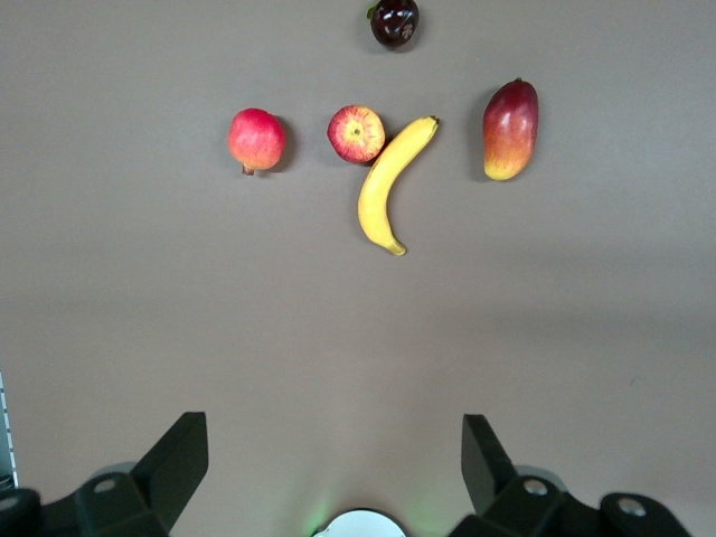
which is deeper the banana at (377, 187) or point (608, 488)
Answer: Point (608, 488).
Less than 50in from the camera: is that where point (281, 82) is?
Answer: Yes.
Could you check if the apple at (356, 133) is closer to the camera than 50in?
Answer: Yes.
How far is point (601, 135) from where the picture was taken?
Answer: 22.5in.
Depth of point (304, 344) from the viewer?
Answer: 26.6in.
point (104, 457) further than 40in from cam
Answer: No.
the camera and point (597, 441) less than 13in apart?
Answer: No.
